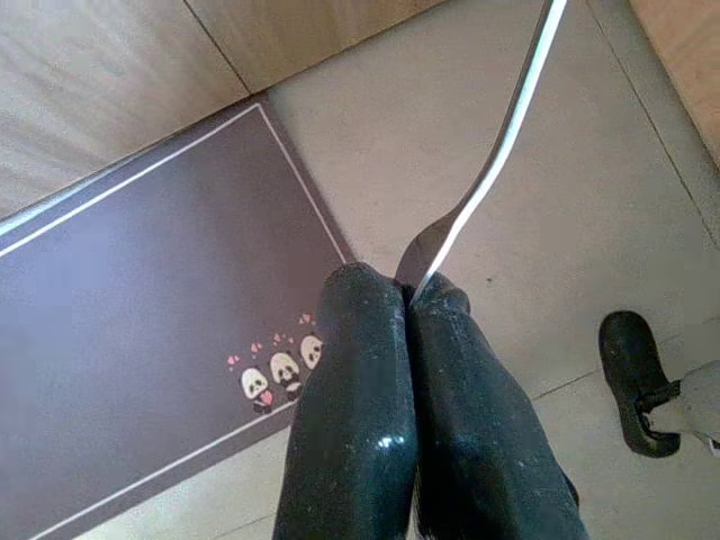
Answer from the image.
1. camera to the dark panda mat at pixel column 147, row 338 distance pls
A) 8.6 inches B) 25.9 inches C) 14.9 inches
B)
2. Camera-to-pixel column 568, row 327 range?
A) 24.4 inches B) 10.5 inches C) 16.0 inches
A)
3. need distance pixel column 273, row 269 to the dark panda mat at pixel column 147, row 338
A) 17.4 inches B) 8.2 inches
B)
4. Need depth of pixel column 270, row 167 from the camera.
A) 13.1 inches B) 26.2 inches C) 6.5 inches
B)
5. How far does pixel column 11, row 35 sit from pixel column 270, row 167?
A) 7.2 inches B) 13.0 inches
B)
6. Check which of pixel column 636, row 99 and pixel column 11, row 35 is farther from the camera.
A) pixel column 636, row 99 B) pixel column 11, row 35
A)
